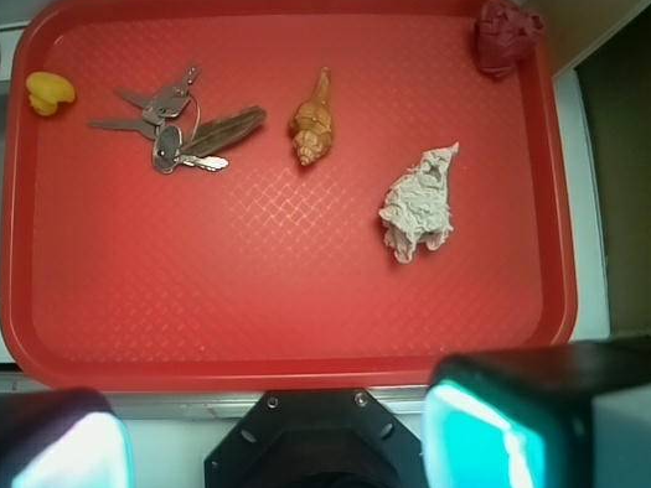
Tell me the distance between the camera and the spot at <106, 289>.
around 27.3 centimetres
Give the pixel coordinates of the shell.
<313, 119>
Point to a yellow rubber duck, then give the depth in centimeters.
<50, 92>, 27.2 centimetres
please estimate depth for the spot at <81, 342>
around 26.5 centimetres
